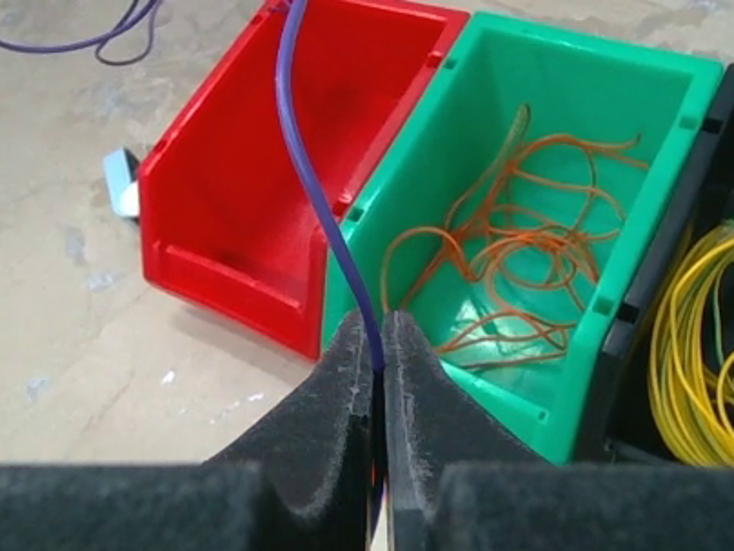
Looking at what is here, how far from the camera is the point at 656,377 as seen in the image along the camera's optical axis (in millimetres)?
290

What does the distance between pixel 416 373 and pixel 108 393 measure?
14.26 inches

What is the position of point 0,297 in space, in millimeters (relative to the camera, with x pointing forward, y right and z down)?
(494, -227, 13)

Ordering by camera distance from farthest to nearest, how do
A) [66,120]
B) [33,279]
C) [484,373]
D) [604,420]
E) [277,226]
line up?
[66,120]
[33,279]
[277,226]
[484,373]
[604,420]

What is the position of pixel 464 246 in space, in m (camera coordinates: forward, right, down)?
(0.403, 0.050, -0.015)

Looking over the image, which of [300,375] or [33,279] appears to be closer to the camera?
[300,375]

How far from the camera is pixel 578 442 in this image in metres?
0.301

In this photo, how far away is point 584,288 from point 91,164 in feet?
1.098

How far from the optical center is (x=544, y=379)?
1.182 feet

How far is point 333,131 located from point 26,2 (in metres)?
0.341

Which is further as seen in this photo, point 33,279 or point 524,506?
point 33,279

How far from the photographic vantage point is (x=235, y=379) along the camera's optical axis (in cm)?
41.6

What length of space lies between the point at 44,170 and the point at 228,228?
0.170m

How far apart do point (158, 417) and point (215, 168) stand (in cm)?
13.6

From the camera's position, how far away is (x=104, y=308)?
464 mm

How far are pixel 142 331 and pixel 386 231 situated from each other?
0.172 metres

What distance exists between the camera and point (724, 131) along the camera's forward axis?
1.013ft

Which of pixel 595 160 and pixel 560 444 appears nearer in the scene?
pixel 560 444

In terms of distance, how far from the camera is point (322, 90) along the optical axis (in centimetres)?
48.0

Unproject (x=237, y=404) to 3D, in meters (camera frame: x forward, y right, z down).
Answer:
(0.409, -0.066, 0.066)

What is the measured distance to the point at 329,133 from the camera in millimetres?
476

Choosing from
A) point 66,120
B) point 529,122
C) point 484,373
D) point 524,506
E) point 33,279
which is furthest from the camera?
point 66,120

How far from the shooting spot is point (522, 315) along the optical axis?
1.221 ft
